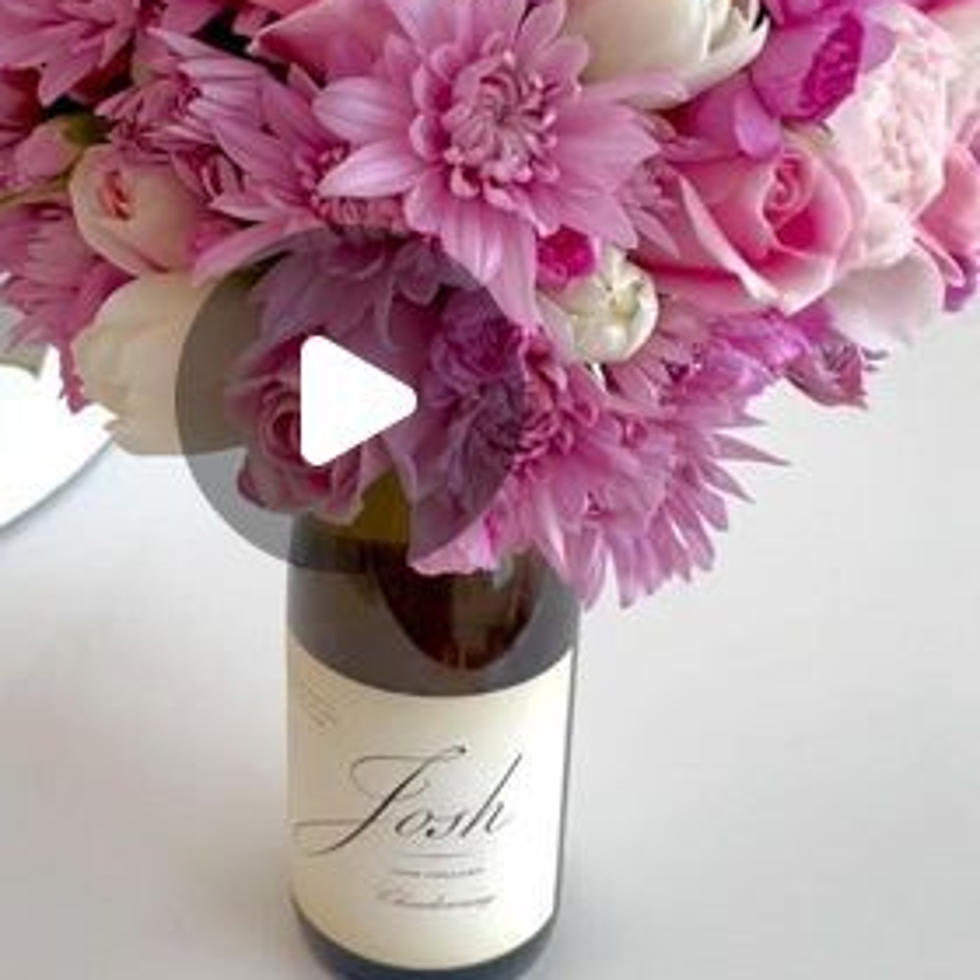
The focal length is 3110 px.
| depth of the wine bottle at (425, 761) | 0.90 m |
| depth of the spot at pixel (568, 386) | 0.78 m |
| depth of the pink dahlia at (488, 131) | 0.74 m |
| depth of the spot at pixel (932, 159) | 0.78 m |
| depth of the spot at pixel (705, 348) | 0.80 m |
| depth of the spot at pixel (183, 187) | 0.79 m |
